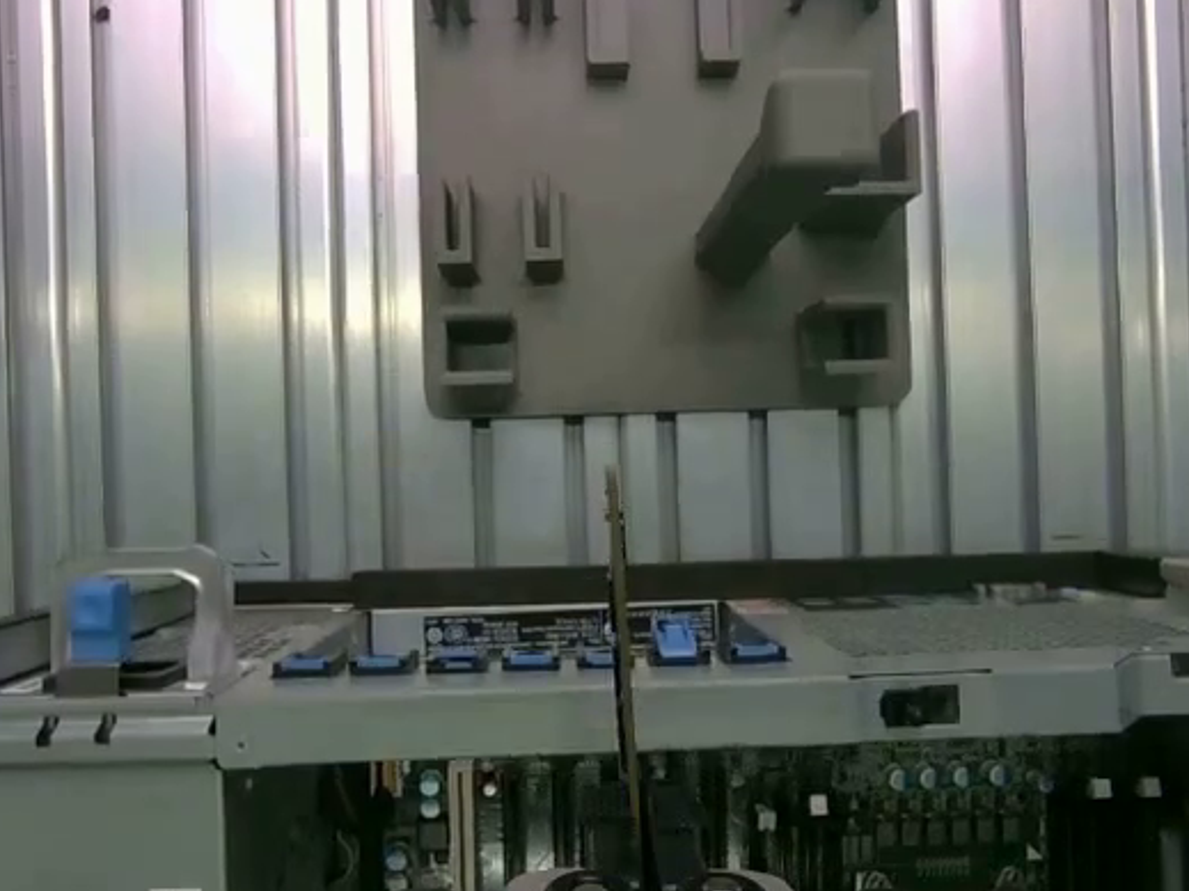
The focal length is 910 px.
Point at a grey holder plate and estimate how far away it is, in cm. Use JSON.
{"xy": [592, 124], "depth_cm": 38.3}
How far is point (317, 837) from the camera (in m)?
0.305
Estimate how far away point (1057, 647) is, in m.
0.251
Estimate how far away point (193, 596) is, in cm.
27.3
